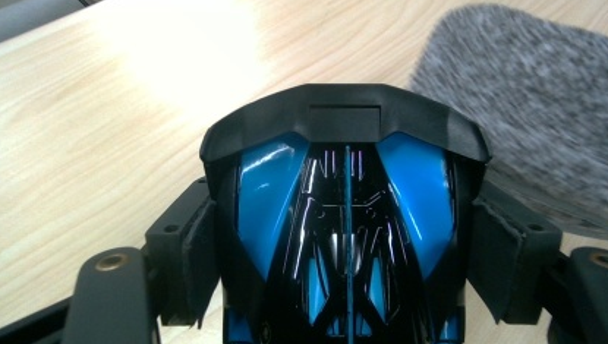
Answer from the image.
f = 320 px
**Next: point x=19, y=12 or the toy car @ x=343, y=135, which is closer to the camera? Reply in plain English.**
Out of point x=19, y=12 and the toy car @ x=343, y=135, closest to the camera is the toy car @ x=343, y=135.

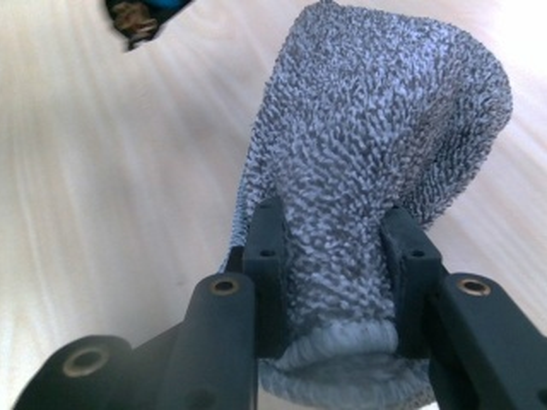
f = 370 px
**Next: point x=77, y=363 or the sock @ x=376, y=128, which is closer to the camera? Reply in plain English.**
Out of point x=77, y=363 and the sock @ x=376, y=128, closest to the camera is point x=77, y=363.

